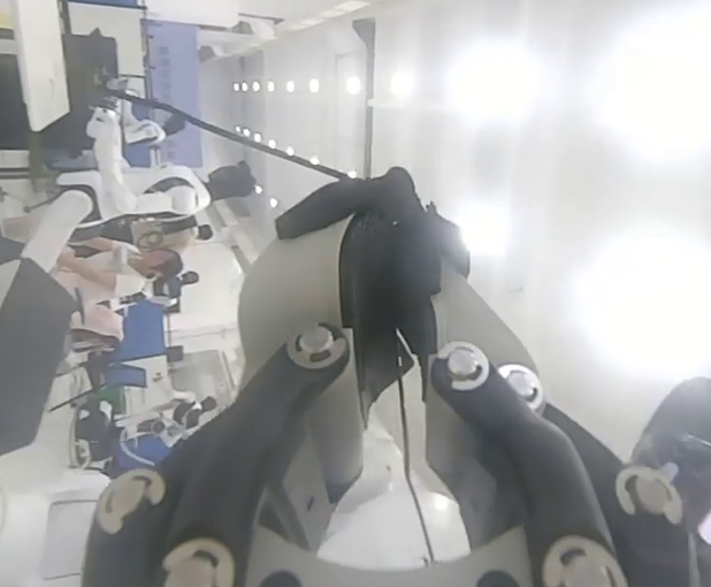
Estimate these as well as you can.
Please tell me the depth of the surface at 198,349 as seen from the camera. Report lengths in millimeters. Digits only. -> 7174
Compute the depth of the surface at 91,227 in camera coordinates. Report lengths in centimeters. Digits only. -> 291.5
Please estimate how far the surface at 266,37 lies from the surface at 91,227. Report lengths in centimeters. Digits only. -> 516.2
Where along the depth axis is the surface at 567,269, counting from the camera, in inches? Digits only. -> 199.2
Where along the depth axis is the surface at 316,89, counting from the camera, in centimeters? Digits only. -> 730.9
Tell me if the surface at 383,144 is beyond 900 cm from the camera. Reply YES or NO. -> NO
